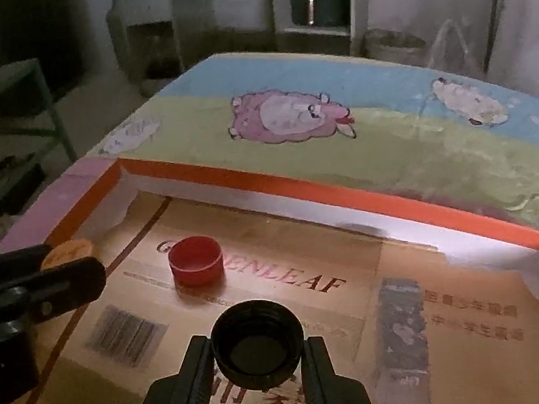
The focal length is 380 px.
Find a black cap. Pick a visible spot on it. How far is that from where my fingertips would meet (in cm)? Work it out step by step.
Where the fingertips would meet: pixel (263, 353), depth ≈ 12.9 cm
Black cap: pixel (258, 339), depth ≈ 12.2 cm
Ahead = object depth − fingertip depth = 12.2 − 12.9 = -0.7 cm
Right of the fingertips ≈ -0.2 cm
Down from the fingertips ≈ -0.7 cm
Straight-line distance = √(ahead² + right² + down²) = √((-0.7)² + (-0.2)² + (-0.7)²) = 1.0 cm
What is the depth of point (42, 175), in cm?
145.6
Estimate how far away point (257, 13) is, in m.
1.566
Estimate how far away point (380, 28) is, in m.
1.556
